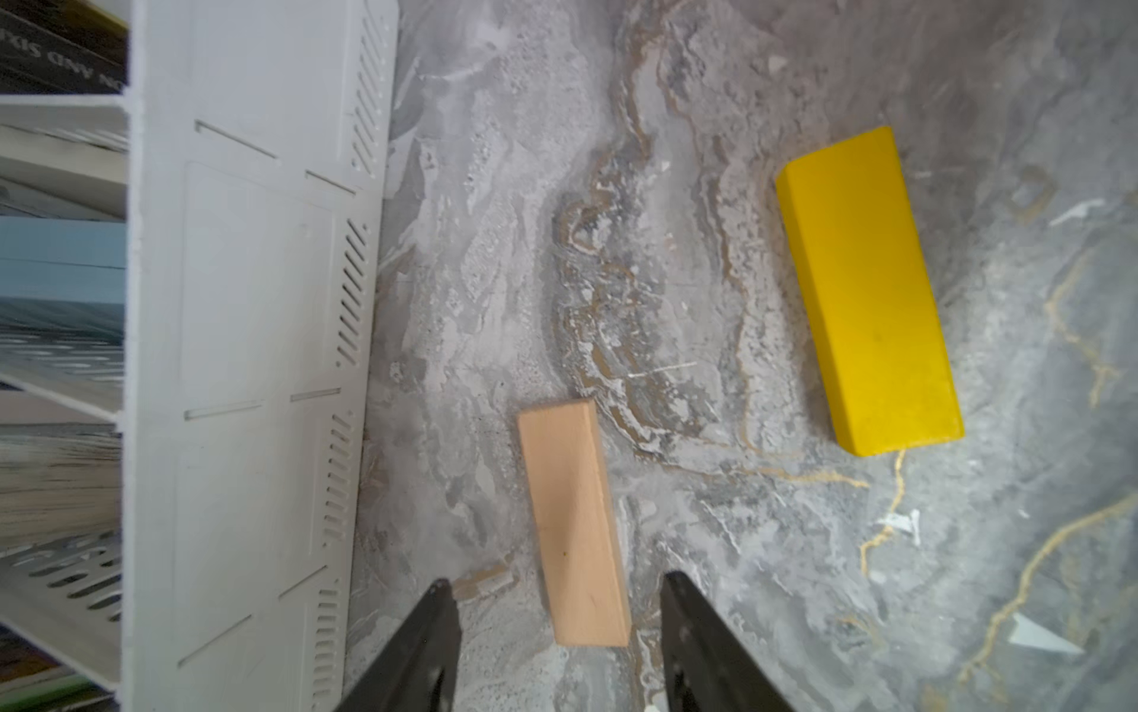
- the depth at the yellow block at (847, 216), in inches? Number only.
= 4.9
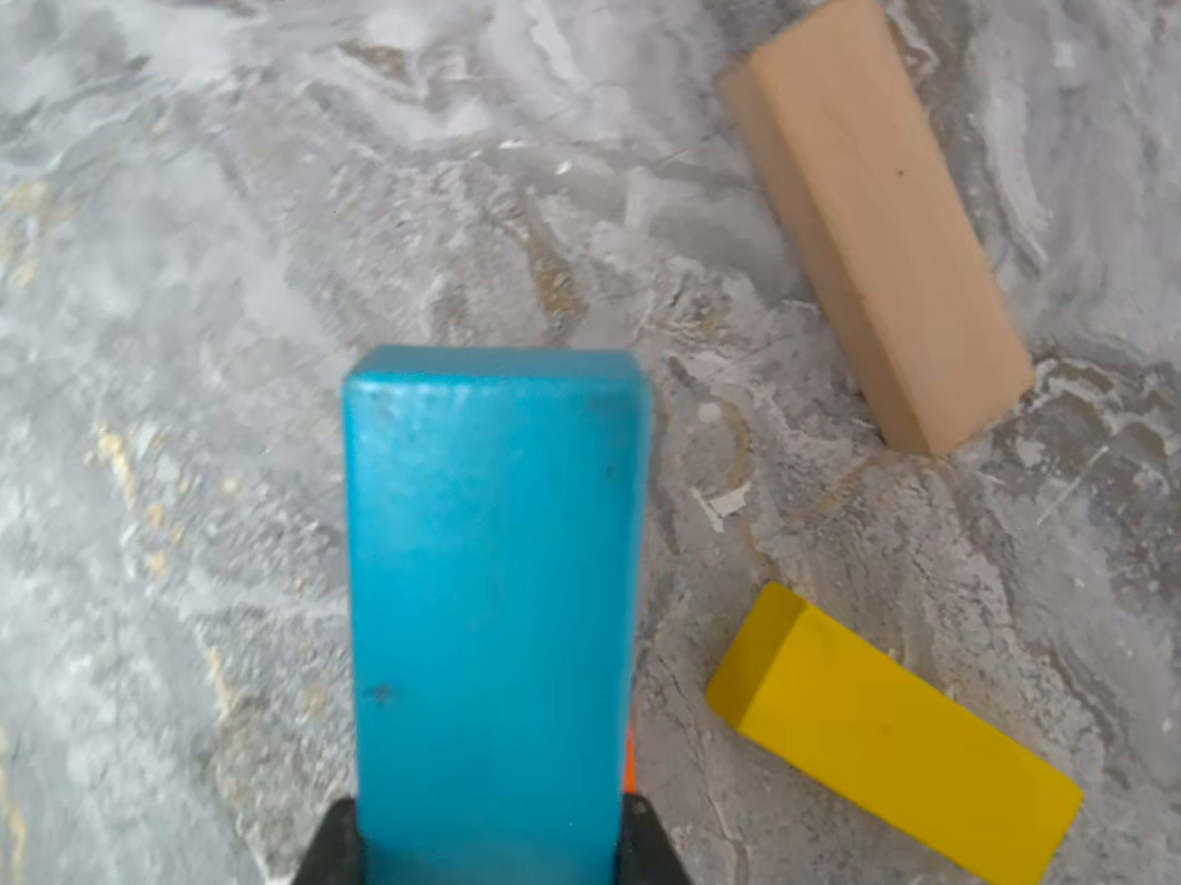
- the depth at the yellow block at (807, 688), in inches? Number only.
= 6.4
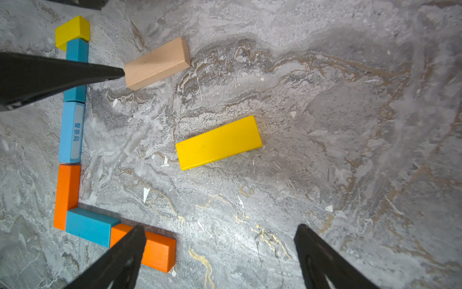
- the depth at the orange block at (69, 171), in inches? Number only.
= 9.5
